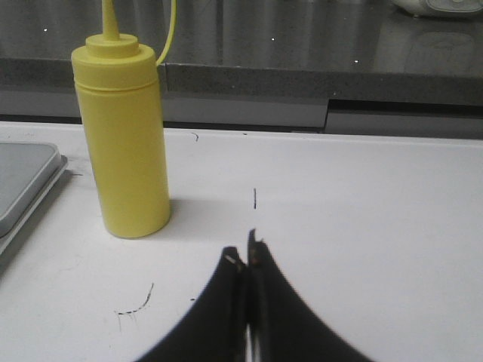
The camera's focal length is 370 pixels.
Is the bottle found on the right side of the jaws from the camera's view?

No

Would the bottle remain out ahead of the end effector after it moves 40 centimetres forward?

No

